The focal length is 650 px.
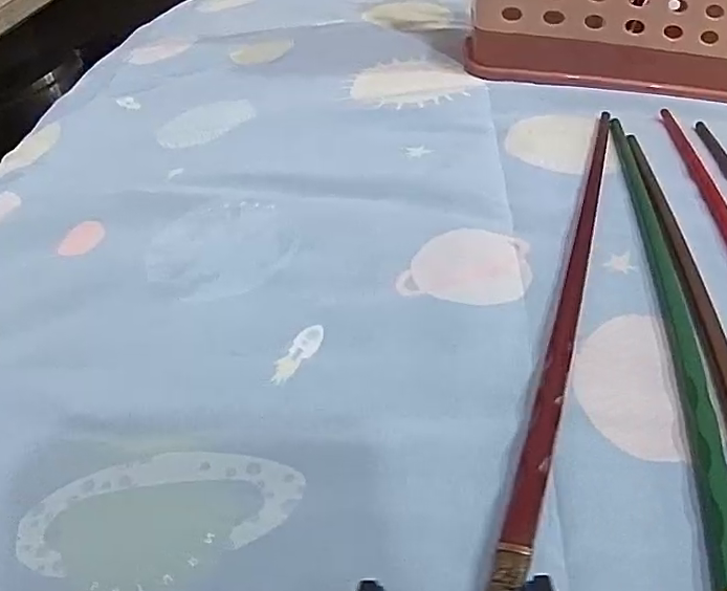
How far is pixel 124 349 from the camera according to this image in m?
0.182

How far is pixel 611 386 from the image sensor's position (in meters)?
0.154

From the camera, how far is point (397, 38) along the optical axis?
0.341m

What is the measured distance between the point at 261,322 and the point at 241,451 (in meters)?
0.043

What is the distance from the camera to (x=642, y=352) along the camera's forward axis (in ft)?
0.530

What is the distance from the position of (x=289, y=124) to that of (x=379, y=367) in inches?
5.65

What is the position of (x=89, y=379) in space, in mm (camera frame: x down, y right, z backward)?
(21, -80, -175)

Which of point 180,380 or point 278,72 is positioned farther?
point 278,72

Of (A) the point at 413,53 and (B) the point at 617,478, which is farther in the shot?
(A) the point at 413,53

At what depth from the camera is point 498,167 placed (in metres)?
0.231

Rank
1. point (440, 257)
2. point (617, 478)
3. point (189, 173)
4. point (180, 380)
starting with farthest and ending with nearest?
point (189, 173)
point (440, 257)
point (180, 380)
point (617, 478)

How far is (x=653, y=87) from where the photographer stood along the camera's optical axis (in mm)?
277

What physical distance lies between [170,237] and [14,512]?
10.8 cm

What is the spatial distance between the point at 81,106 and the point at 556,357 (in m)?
0.293

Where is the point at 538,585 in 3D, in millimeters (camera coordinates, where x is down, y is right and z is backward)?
(53, 32, -107)

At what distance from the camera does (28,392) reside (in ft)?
0.573

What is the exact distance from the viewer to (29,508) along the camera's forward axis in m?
0.145

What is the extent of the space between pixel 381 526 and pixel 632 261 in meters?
0.115

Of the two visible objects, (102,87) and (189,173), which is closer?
(189,173)

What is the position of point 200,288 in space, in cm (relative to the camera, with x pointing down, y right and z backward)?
(-0.3, -5.1, -19.7)

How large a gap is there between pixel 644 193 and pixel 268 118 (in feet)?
0.522

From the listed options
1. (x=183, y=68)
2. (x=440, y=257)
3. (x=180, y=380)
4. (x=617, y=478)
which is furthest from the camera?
(x=183, y=68)

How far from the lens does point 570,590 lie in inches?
4.59
